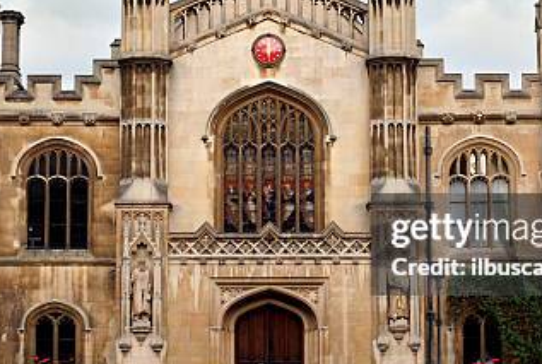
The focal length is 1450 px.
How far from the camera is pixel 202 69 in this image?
42.6 meters

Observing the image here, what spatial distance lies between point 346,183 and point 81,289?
830 cm

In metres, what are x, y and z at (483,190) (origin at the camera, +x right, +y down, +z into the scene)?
(6.33, 0.25, 43.33)

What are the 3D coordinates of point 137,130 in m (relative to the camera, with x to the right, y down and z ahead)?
(-3.83, -1.47, 41.71)

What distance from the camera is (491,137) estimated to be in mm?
43110

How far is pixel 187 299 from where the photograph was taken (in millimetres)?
41570

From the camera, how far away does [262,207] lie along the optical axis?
42402mm

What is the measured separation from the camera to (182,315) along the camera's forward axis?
41493 millimetres

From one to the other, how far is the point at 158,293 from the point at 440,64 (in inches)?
425

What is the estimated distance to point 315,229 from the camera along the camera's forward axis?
42294 millimetres

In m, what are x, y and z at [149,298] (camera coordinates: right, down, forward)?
(-3.42, 3.27, 41.07)

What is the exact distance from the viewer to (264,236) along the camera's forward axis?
41588 millimetres

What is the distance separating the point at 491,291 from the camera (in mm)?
42308

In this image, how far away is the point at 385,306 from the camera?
4105 cm

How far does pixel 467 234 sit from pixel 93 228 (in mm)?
11037

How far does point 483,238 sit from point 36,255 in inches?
517

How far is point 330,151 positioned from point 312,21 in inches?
155

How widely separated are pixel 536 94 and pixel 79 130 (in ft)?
44.7
